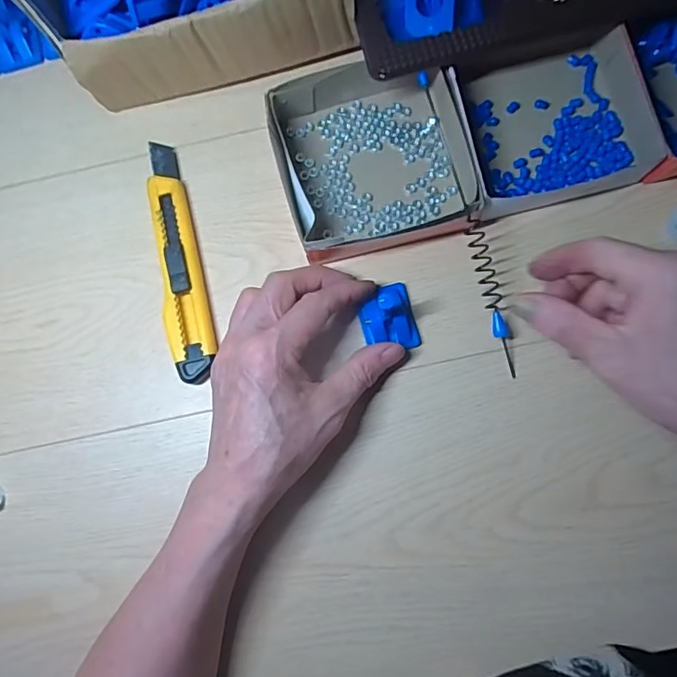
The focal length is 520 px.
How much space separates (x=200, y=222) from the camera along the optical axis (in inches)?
14.76

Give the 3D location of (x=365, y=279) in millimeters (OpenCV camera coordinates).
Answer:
(18, -40, 357)

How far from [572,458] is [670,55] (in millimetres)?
282

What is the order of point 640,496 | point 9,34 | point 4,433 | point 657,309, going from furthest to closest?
point 9,34
point 4,433
point 640,496
point 657,309

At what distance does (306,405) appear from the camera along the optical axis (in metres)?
0.297

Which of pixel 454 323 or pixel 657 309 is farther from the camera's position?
pixel 454 323

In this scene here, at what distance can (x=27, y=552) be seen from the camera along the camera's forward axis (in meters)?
0.346

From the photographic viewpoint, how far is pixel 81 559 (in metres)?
0.344

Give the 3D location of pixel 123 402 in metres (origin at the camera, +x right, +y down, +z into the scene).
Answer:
(-0.147, 0.044, 0.357)

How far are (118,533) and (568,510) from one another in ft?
0.951

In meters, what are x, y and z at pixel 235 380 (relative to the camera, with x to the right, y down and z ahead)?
(-0.058, 0.024, 0.295)

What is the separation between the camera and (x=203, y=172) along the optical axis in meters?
0.380

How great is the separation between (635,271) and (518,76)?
190 millimetres

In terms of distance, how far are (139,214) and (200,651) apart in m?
0.280

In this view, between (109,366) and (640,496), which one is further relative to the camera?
(109,366)

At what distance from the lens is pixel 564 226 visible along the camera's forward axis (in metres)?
0.359

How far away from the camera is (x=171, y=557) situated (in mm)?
288

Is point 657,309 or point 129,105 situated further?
point 129,105

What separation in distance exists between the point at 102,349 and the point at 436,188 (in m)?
0.259

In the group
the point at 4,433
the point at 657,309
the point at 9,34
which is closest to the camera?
the point at 657,309

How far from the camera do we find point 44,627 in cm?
33.8

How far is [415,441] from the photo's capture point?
338 millimetres

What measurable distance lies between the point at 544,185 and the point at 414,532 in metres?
0.246
